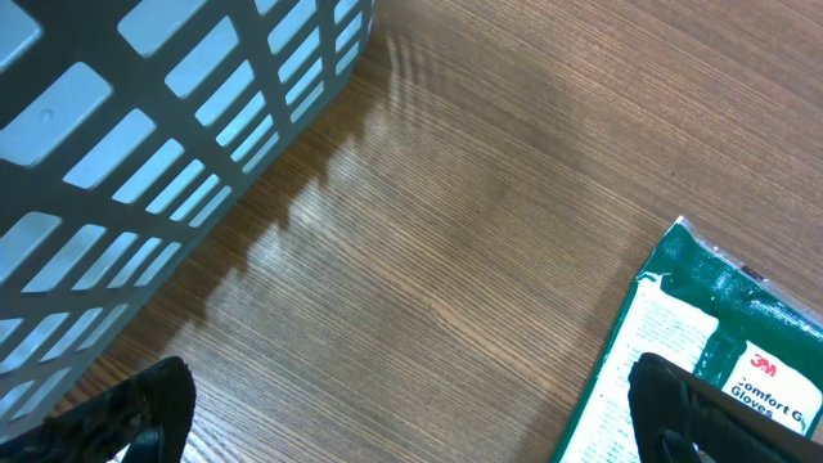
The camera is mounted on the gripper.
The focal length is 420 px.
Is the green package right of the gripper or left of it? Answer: Right
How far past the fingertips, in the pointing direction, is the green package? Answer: Approximately 137 mm
